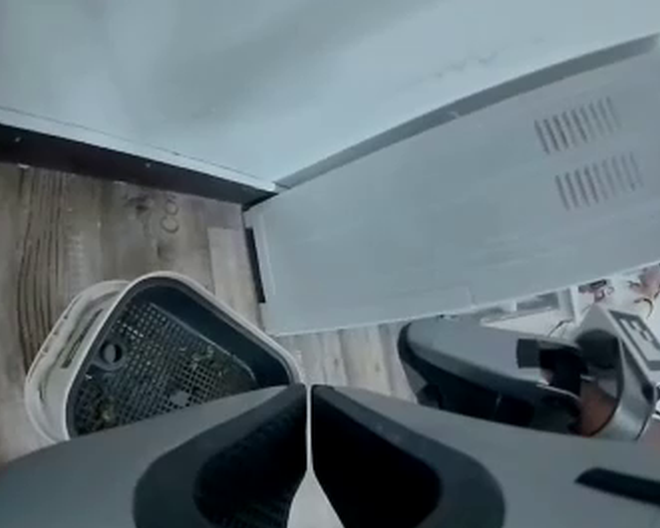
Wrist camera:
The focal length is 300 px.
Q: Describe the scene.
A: A robot's gripper jaws are at the bottom of the view, above a wood-look floor. A light-rimmed container with a dark mesh interior sits at the left, and a pale panel with slotted vents stands beside a plain pale surface. Another dark and grey device is at the right, near some clutter.
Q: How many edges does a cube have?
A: Twelve edges
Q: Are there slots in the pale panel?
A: Yes, two groups of them.
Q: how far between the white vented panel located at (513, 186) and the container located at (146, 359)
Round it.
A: Somewhere around 48 cm.
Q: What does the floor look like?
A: It has a greyish-brown wood-grain look.
